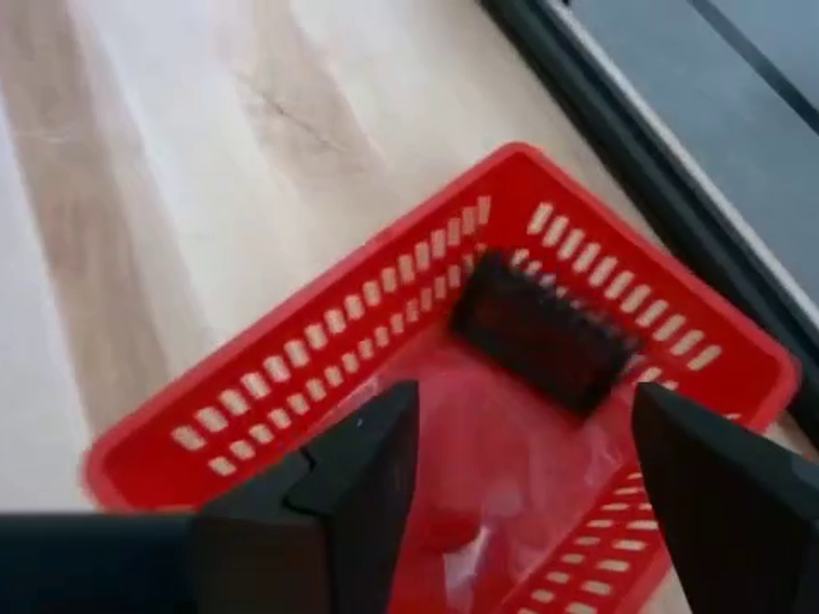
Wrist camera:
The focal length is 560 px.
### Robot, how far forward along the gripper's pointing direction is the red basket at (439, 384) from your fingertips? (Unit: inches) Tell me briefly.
Around 3.2 inches to go.

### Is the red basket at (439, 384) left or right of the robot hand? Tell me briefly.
I'm going with left.

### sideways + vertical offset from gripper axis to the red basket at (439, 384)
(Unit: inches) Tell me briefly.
Move the gripper 0.9 inches left and 1.6 inches down.

